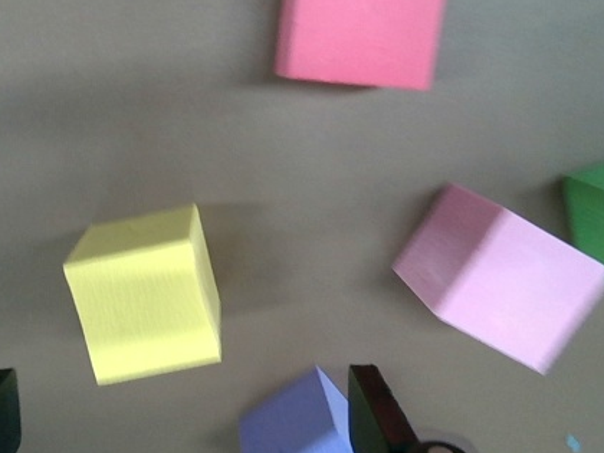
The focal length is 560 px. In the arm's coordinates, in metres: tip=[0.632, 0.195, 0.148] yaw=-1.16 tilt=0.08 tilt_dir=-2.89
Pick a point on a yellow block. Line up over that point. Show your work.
Yellow block: at (145, 294)
Spot straight below the gripper: (196, 270)
Offset right in the picture ≈ -0.023 m
Offset up in the picture ≈ -0.010 m
Picture right, in the arm's axes = (cos(yaw), sin(yaw)) = (cos(-1.16), sin(-1.16)) = (0.399, -0.917)
Picture up, in the arm's axes = (-sin(yaw), cos(yaw)) = (0.917, 0.399)
Move = offset right * picture right + offset up * picture up = -0.023 * (0.399, -0.917) + (-0.010) * (0.917, 0.399) = (-0.018, 0.017) m
Goal = tip + move = (0.632, 0.195) + (-0.018, 0.017) = (0.614, 0.212) m
Distance to move = sqrt((-0.018)^2 + 0.017^2) = 0.025 m
Lined up to begin with (within 0.02 m)? 0.025 >= 0.02, so no
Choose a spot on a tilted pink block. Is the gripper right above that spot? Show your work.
Tilted pink block: at (502, 275)
Spot straight below the gripper: (196, 270)
Offset right in the picture ≈ 0.142 m
Offset up in the picture ≈ -0.010 m
Picture right, in the arm's axes = (cos(yaw), sin(yaw)) = (cos(-1.16), sin(-1.16)) = (0.399, -0.917)
Picture up, in the arm's axes = (-sin(yaw), cos(yaw)) = (0.917, 0.399)
Move = offset right * picture right + offset up * picture up = 0.142 * (0.399, -0.917) + (-0.010) * (0.917, 0.399) = (0.047, -0.134) m
Goal = tip + move = (0.632, 0.195) + (0.047, -0.134) = (0.679, 0.061) m
Distance to move = sqrt(0.047^2 + (-0.134)^2) = 0.142 m
Lined up (within 0.02 m)? 0.142 >= 0.02, so no
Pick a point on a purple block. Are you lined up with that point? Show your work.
Purple block: at (296, 452)
Spot straight below the gripper: (196, 270)
Offset right in the picture ≈ 0.047 m
Offset up in the picture ≈ -0.105 m
Picture right, in the arm's axes = (cos(yaw), sin(yaw)) = (cos(-1.16), sin(-1.16)) = (0.399, -0.917)
Picture up, in the arm's axes = (-sin(yaw), cos(yaw)) = (0.917, 0.399)
Move = offset right * picture right + offset up * picture up = 0.047 * (0.399, -0.917) + (-0.105) * (0.917, 0.399) = (-0.078, -0.085) m
Goal = tip + move = (0.632, 0.195) + (-0.078, -0.085) = (0.554, 0.110) m
Distance to move = sqrt((-0.078)^2 + (-0.085)^2) = 0.115 m
Lined up (within 0.02 m)? 0.115 >= 0.02, so no
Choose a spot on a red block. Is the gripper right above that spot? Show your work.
Red block: at (364, 10)
Spot straight below the gripper: (196, 270)
Offset right in the picture ≈ 0.072 m
Offset up in the picture ≈ 0.110 m
Picture right, in the arm's axes = (cos(yaw), sin(yaw)) = (cos(-1.16), sin(-1.16)) = (0.399, -0.917)
Picture up, in the arm's axes = (-sin(yaw), cos(yaw)) = (0.917, 0.399)
Move = offset right * picture right + offset up * picture up = 0.072 * (0.399, -0.917) + 0.110 * (0.917, 0.399) = (0.130, -0.022) m
Goal = tip + move = (0.632, 0.195) + (0.130, -0.022) = (0.762, 0.173) m
Distance to move = sqrt(0.130^2 + (-0.022)^2) = 0.132 m
Lined up (within 0.02 m)? 0.132 >= 0.02, so no
